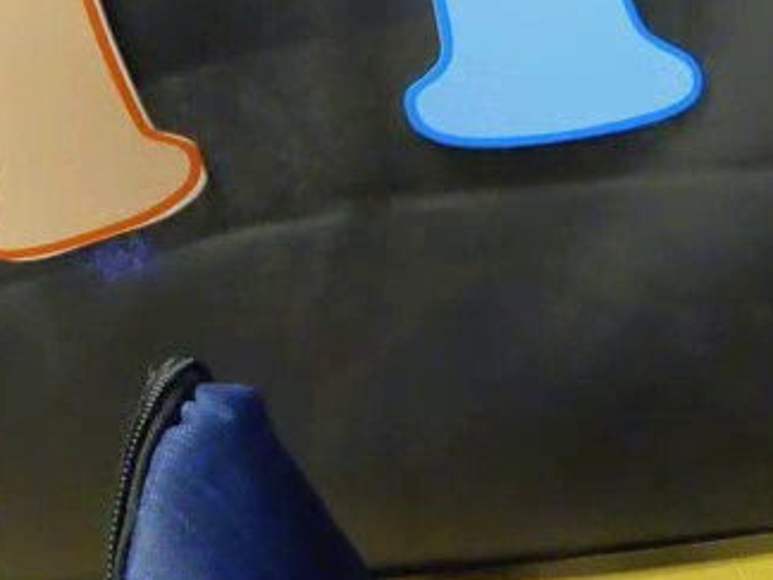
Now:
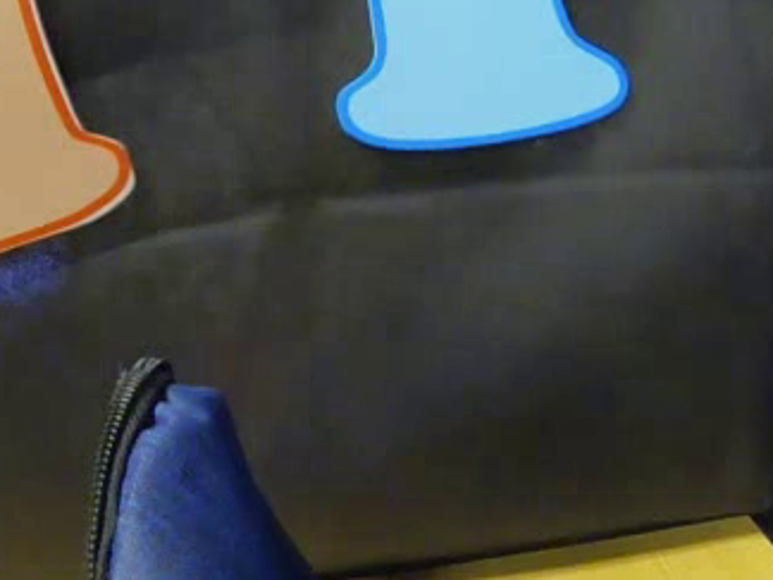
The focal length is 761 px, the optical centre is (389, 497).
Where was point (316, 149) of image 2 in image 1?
[385, 146]
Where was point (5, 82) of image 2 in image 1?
[75, 81]
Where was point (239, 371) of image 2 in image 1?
[309, 367]
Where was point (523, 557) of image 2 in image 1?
[598, 559]
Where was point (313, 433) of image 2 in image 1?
[388, 430]
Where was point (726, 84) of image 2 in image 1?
out of view
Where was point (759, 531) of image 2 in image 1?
out of view
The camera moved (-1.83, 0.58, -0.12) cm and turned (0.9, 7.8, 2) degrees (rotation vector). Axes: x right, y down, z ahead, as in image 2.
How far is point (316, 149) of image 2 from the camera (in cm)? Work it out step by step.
Match in image 1: (385, 146)
Lens distortion: too large to triangulate
Depth by eye: about 33.9 cm
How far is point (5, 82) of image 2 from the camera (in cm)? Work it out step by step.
Match in image 1: (75, 81)
Lens distortion: too large to triangulate
Depth by eye: about 29.5 cm
